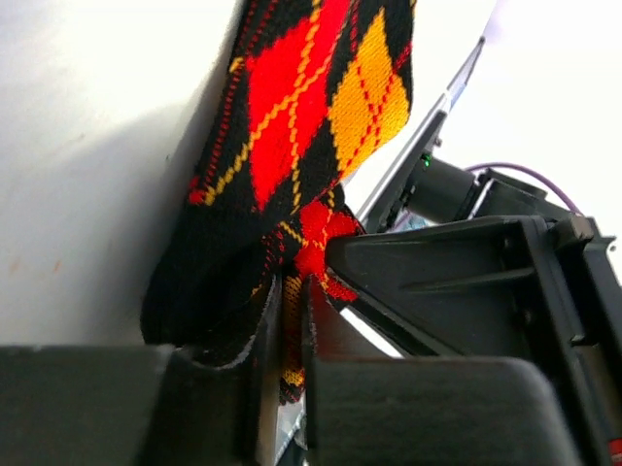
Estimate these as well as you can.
Point 393,249 appears at a camera distance of 153 millimetres.
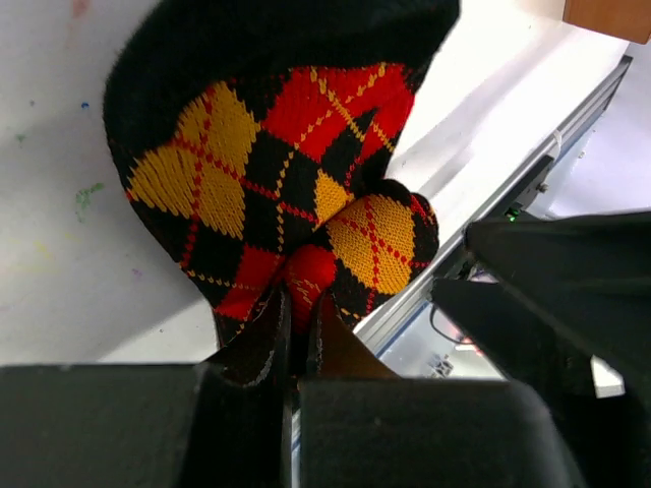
Point 106,346 appears at a camera distance of 119 millimetres.
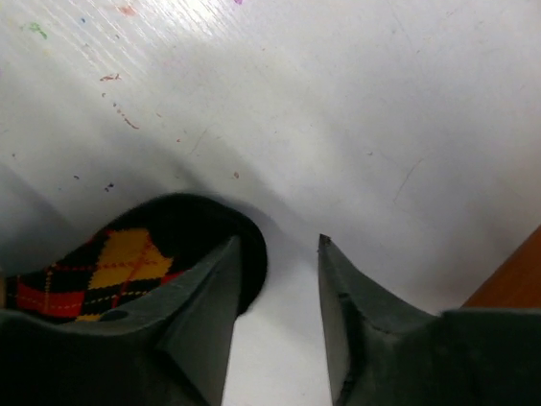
Point 503,220 appears at a camera distance of 148 millimetres.
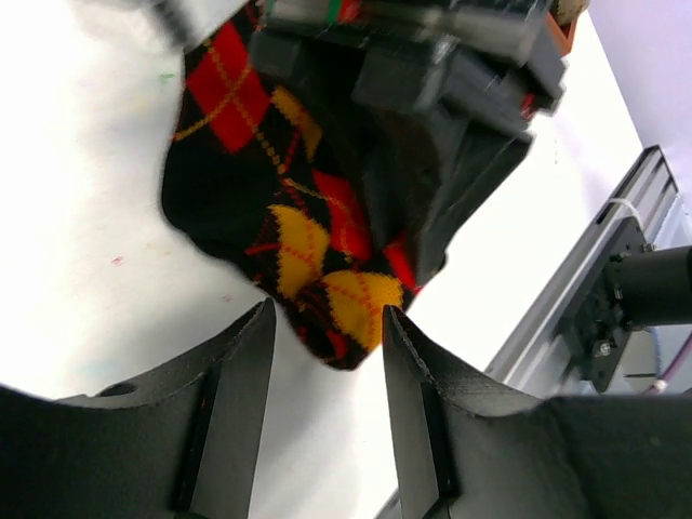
Point 404,401 appears at a camera distance of 93 millimetres.
